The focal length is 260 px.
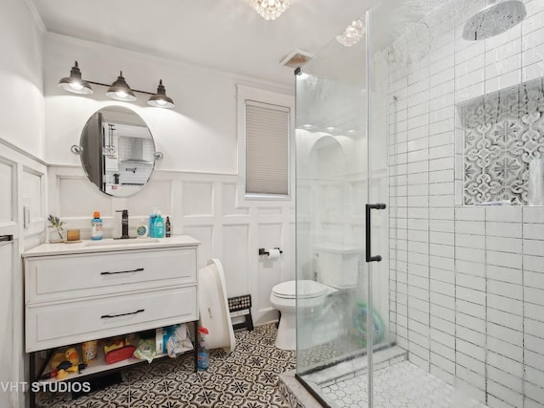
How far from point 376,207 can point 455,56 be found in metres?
0.80

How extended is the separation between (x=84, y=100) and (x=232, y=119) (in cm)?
118

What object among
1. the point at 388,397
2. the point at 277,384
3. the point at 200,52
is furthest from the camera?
the point at 200,52

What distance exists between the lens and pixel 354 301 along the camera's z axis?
153 centimetres

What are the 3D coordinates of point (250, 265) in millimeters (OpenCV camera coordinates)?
(-209, 588, 2512)

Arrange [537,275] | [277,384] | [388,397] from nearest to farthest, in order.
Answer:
[537,275] < [388,397] < [277,384]

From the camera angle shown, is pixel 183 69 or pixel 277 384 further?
pixel 183 69

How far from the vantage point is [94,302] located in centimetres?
149

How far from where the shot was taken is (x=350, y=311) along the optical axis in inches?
61.0

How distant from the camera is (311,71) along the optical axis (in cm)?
169

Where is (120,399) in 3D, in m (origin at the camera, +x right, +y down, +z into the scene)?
(-0.90, 1.16, 1.51)

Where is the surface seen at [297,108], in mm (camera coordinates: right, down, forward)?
(170, -646, 1785)

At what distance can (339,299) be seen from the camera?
1.61m

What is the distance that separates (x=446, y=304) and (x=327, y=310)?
0.63 meters

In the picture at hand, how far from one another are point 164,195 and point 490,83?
2.15m

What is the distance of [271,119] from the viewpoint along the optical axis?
8.81ft

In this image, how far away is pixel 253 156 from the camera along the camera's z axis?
2.60 meters

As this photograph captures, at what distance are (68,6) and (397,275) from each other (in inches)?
102

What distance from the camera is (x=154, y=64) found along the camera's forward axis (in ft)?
7.01

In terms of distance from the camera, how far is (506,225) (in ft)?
3.89

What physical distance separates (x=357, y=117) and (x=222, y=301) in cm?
160

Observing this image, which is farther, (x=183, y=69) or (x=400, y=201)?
(x=183, y=69)

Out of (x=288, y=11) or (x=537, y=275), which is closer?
(x=537, y=275)
